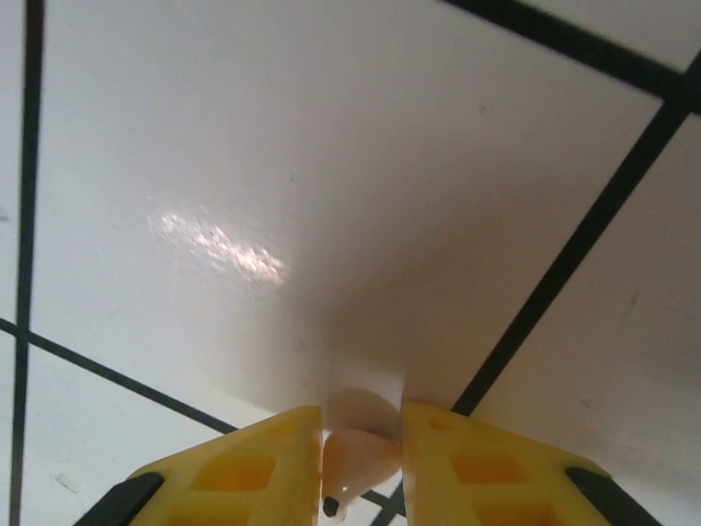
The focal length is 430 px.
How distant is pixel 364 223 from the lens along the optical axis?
7.7 centimetres

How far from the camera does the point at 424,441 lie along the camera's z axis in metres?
0.07

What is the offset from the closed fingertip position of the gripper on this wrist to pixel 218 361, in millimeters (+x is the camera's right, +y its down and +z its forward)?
(-32, -14, 3)

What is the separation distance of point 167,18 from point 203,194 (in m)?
0.03

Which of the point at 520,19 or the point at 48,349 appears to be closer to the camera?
the point at 520,19

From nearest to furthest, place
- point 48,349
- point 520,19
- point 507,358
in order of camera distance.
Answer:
point 520,19 < point 507,358 < point 48,349

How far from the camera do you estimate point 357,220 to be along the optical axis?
7.7 cm

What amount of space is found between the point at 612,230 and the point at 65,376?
126 millimetres

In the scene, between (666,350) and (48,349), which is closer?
(666,350)

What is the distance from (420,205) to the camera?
2.90 inches

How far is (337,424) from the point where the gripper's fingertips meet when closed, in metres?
0.006

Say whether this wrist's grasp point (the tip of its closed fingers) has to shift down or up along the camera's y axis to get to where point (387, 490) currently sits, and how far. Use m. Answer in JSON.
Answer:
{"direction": "down", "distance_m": 0.019}

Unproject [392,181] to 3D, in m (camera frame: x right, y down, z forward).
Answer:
(0.007, -0.014, 0.073)

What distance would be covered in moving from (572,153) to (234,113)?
5.5 cm

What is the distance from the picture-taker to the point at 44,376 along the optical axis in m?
0.11

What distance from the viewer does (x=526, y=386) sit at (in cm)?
8.4

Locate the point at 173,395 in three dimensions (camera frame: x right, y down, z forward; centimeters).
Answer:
(-4.3, 3.1, 10.4)

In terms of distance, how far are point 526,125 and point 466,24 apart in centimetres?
1.7

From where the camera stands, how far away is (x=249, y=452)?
7.0 cm

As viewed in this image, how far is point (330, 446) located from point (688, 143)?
8.4 cm

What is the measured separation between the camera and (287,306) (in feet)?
0.29

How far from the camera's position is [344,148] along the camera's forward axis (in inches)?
2.84

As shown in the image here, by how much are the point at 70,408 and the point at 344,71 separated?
0.361ft

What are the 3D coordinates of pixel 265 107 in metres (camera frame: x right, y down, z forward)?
(-0.014, -0.027, 0.072)

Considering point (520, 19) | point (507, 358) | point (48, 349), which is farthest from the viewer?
point (48, 349)

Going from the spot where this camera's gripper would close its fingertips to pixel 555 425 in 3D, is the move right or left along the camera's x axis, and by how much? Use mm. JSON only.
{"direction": "right", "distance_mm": 39}

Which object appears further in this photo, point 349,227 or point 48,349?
point 48,349
